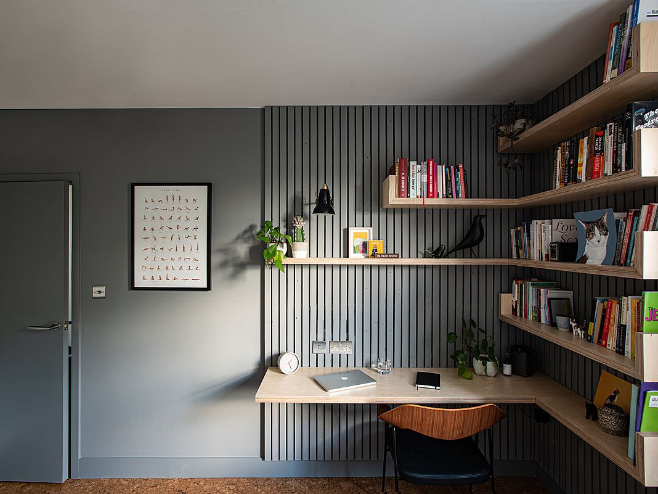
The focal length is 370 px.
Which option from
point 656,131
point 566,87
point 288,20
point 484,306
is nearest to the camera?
point 656,131

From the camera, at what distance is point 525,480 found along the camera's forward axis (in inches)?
94.6

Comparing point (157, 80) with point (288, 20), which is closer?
point (288, 20)

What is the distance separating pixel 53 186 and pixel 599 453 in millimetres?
3589

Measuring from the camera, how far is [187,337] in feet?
8.30

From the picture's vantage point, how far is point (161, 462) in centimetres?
250

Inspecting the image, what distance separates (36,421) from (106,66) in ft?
7.63

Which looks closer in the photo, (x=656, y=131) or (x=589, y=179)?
(x=656, y=131)

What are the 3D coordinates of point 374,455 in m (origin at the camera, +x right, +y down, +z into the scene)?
(0.30, 1.39, 2.47)

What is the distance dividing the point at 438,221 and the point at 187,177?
5.68 ft

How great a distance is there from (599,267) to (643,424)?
1.95ft

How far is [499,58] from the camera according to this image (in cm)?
185

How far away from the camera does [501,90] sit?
225 cm

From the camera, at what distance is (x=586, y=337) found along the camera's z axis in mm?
1786

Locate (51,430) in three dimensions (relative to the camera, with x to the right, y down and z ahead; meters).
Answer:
(-1.86, 1.23, 2.50)

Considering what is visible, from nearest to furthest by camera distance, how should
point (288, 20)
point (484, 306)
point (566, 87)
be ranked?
point (288, 20) → point (566, 87) → point (484, 306)

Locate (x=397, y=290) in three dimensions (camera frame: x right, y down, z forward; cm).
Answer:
(47, 30, 250)

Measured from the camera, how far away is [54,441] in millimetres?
2498

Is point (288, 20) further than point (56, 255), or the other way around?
point (56, 255)

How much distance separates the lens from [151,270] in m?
2.53

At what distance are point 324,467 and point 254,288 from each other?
4.19 feet

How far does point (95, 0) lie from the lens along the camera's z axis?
142 centimetres

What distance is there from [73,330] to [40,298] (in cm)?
29
